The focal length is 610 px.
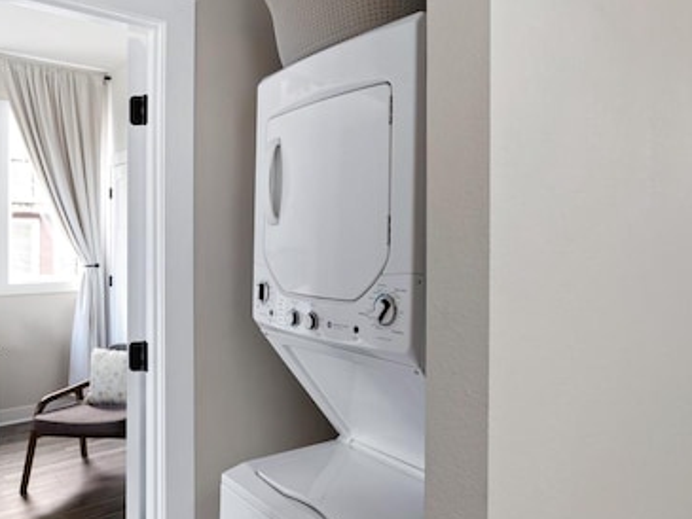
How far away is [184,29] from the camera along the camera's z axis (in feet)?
5.40

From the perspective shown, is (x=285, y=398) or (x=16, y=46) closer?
(x=285, y=398)

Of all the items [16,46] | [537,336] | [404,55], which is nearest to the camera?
[537,336]

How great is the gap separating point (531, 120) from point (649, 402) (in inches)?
25.9

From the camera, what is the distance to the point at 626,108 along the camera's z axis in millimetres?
1091

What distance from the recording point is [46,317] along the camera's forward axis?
15.3ft

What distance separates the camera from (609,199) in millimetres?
1049

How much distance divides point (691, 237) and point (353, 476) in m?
0.94

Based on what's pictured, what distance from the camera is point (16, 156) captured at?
4.53 m

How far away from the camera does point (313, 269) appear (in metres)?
1.32

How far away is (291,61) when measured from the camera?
4.83 feet

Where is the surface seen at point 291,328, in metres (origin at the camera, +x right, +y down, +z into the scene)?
(-0.13, 0.15, 1.41)

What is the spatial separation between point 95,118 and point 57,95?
12.5 inches

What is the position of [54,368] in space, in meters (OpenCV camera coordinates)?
(-2.22, 0.82, 4.69)

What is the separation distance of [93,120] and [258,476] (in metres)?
4.01

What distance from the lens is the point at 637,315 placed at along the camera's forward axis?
115 centimetres

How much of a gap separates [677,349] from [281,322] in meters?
0.86

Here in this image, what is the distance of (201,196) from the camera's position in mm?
1737

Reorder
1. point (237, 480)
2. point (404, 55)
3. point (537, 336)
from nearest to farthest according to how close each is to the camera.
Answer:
point (537, 336) < point (404, 55) < point (237, 480)

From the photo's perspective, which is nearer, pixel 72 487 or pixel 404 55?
pixel 404 55

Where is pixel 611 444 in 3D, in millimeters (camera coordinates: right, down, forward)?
(458, 317, 1083)

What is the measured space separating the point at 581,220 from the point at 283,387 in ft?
4.03
